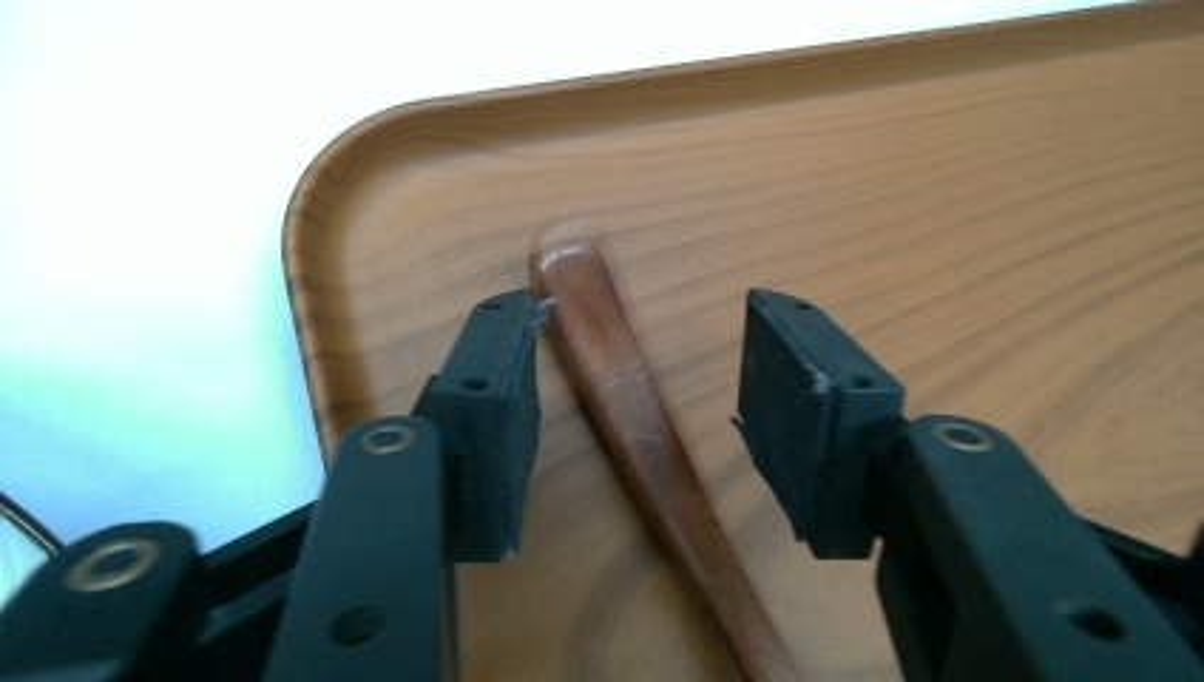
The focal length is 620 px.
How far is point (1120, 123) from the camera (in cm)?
18.9
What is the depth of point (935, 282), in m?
0.151
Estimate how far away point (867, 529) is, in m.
0.081
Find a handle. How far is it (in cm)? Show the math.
Pixel: (626, 396)
Endpoints: (625, 485), (687, 456)
Size in pixels = √((687 - 625)² + (485 - 456)²) = 68 px
True size ≈ 1.3 cm
Depth = focal length · true size / size in pixels = 620 · 1.3 / 68 = 11.9 cm
